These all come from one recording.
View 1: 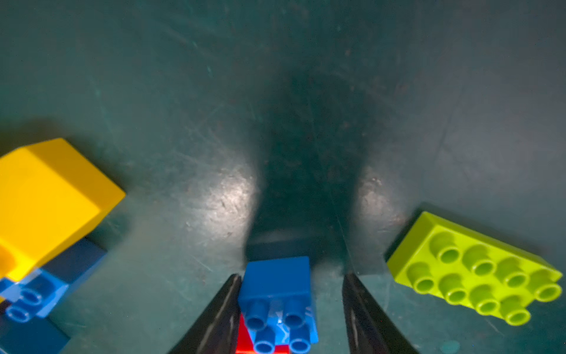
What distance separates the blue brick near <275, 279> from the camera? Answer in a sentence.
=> The distance between the lens and the blue brick near <275, 279> is 3.4 in.
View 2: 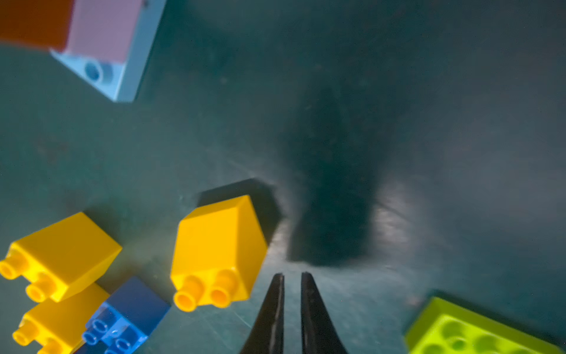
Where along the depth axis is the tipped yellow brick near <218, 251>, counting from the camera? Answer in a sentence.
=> The camera sees the tipped yellow brick near <218, 251> at a depth of 3.1 in.
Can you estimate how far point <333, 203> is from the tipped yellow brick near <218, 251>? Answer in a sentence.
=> Between the tipped yellow brick near <218, 251> and point <333, 203>, the distance is 2.1 in.
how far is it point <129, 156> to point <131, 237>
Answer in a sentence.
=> The segment joining point <129, 156> and point <131, 237> has a length of 1.9 in.
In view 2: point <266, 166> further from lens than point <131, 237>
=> No
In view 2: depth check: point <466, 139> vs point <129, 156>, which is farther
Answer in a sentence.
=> Out of point <466, 139> and point <129, 156>, the one further from the camera is point <129, 156>.
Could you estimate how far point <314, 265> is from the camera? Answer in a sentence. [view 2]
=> Point <314, 265> appears at a camera distance of 4.2 in.
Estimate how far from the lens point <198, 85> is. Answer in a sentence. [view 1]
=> From where the picture was taken, point <198, 85> is about 2.9 in away.
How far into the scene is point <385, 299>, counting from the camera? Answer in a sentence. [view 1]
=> Relative to the camera, point <385, 299> sits at a depth of 4.2 in.
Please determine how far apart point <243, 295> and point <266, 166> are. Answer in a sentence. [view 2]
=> The actual distance between point <243, 295> and point <266, 166> is close to 2.0 in.
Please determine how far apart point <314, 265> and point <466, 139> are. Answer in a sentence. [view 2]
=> The distance separating point <314, 265> and point <466, 139> is roughly 3.3 in.
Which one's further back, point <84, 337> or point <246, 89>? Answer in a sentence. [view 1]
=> Of the two, point <84, 337> and point <246, 89>, the farther is point <84, 337>.
